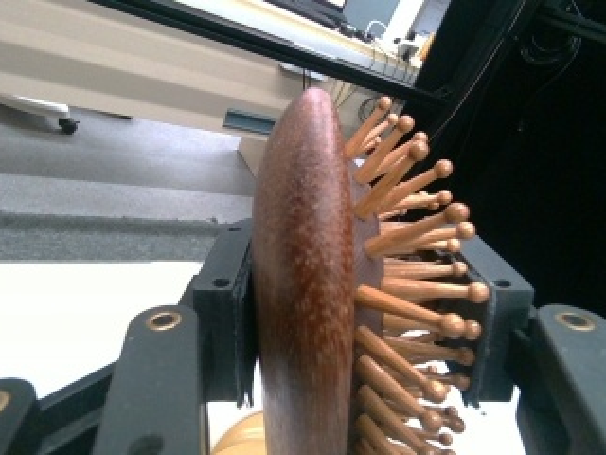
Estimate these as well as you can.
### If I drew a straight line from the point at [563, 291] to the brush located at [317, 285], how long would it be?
Approx. 1.332 m

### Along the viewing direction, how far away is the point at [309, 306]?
Approx. 0.071 m

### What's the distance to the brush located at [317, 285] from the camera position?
Approx. 0.071 m

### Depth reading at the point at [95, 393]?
Approx. 0.070 m

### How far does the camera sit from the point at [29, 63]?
Approx. 1.038 m

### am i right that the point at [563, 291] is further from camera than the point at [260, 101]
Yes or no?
No

